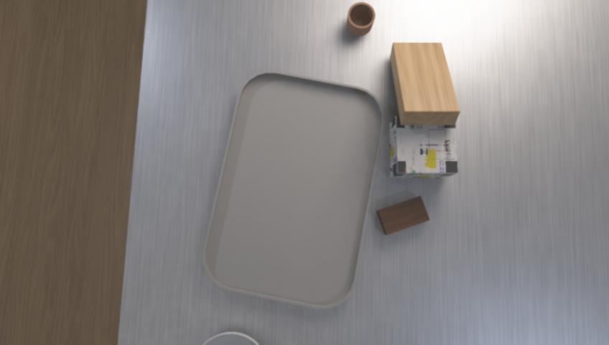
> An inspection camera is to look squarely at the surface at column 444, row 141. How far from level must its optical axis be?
About 90 deg.
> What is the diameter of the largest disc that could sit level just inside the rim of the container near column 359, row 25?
About 2.9cm.
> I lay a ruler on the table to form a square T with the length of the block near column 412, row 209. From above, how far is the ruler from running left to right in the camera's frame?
About 72 deg.
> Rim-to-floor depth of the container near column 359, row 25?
About 2.2cm.
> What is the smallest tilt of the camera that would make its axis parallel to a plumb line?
About 8 deg.
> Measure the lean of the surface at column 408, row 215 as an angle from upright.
About 90 deg.
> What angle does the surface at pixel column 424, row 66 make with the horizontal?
About 27 deg.
